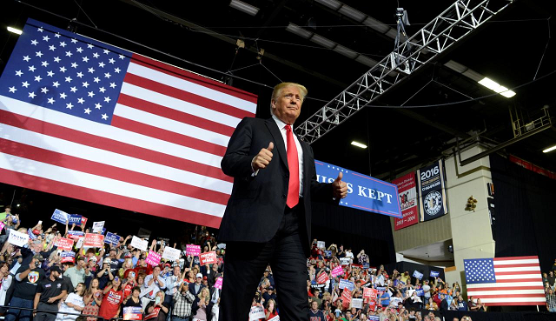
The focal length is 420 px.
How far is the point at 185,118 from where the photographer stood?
6.22 metres

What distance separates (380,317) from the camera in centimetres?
831

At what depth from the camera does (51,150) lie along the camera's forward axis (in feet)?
17.3

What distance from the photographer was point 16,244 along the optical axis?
5621 mm

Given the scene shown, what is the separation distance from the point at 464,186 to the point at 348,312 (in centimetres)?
680

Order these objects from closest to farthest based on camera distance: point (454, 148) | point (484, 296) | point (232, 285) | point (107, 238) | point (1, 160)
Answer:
point (232, 285), point (1, 160), point (107, 238), point (484, 296), point (454, 148)

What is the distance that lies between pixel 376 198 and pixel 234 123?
11.8ft

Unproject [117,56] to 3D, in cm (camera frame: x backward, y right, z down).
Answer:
(-634, -242, -158)

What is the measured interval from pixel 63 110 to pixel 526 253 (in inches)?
472

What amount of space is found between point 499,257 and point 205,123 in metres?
8.40

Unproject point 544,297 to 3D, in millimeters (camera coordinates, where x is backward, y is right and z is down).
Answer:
(-9578, 6082, 3135)

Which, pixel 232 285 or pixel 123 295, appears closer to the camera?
pixel 232 285

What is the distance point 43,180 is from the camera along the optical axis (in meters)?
5.12

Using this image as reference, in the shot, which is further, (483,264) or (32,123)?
(483,264)

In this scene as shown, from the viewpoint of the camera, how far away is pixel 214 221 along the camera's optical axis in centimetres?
569

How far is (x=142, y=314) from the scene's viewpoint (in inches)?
226

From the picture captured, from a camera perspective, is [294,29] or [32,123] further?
[294,29]

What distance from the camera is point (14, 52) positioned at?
569cm

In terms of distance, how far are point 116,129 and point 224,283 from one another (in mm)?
4874

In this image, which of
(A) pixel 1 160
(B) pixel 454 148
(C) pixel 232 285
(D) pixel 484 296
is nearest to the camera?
(C) pixel 232 285

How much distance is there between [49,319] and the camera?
5105 mm

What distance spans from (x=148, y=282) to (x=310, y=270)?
408cm

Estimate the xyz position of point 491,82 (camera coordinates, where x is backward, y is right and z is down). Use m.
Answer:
(-10.36, 5.27, -1.93)
